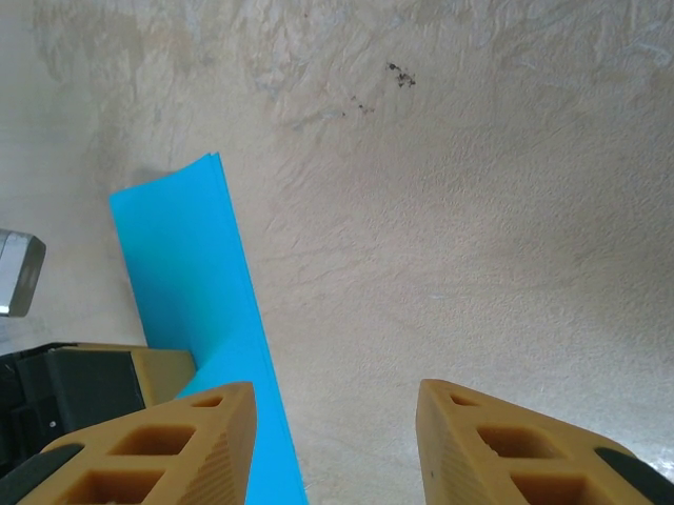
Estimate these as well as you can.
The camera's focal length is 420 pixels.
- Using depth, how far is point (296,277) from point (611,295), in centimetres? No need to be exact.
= 12
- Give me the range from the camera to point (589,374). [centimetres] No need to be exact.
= 11
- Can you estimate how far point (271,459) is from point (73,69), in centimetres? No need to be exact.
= 29
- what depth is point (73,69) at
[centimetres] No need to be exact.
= 29
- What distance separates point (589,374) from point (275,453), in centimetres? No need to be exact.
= 16
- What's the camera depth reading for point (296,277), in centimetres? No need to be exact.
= 18
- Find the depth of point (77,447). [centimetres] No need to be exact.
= 6
